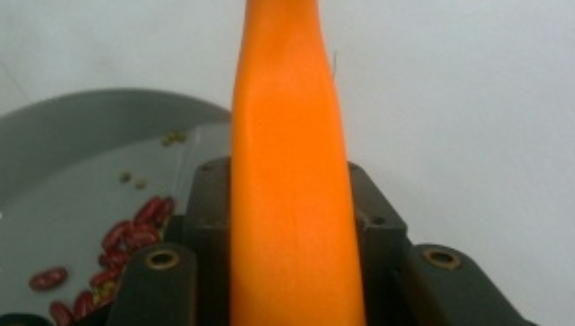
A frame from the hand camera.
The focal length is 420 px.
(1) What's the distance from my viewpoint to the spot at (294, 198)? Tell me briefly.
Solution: Looks like 7.8 cm.
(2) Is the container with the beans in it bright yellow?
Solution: No, the container holding the beans is grey.
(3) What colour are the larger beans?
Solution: Dark red
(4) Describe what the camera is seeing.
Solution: A dark gripper is holding a long, smooth orange object upright in the middle of the view. To the left is a grey rounded container with dark red beans and some small greenish-yellow ones in it. Everything is set against a plain whitish surface.
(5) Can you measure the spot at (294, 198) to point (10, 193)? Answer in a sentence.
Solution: The distance is about 18.4 cm.
